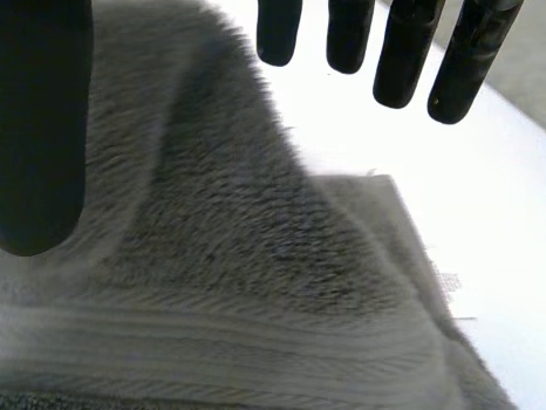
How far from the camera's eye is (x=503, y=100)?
558 millimetres

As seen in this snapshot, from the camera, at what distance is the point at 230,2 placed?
50.8 centimetres

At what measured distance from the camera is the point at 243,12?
0.506 metres

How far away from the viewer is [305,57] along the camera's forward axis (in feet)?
1.508
